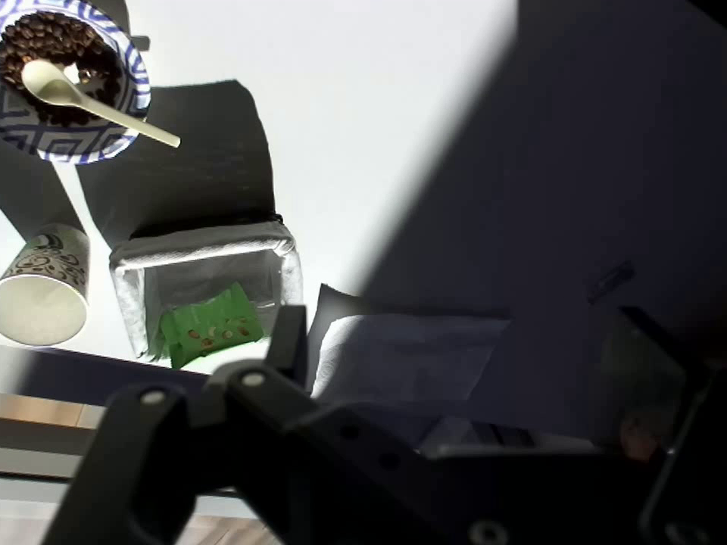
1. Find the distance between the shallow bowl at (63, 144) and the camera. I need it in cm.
about 49.8 centimeters
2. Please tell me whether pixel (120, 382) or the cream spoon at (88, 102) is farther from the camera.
pixel (120, 382)
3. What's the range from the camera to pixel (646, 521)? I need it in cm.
about 7.3 centimeters
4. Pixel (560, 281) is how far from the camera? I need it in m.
about 0.792 meters
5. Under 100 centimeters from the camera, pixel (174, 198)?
yes
